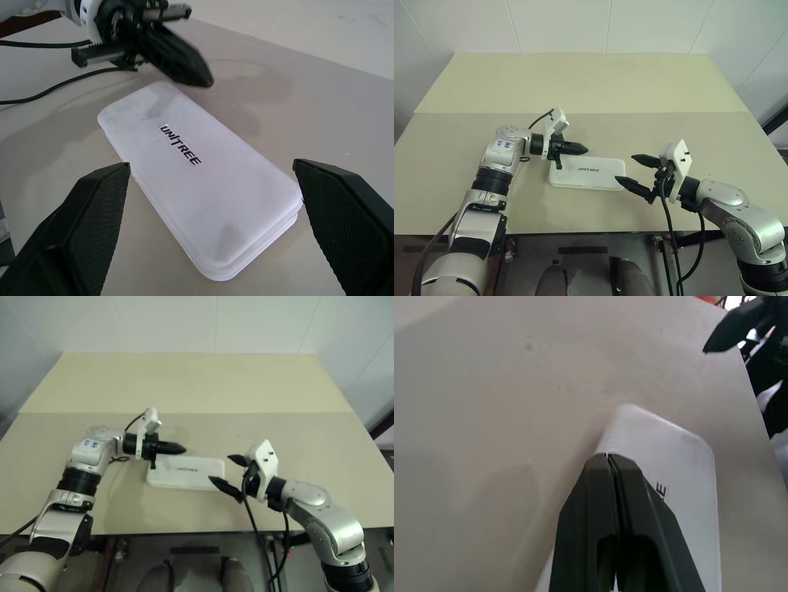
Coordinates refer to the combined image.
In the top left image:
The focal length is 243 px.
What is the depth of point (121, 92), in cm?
31.2
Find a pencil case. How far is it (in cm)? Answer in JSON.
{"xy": [203, 185], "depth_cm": 18.6}
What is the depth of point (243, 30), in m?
0.395
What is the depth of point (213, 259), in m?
0.150
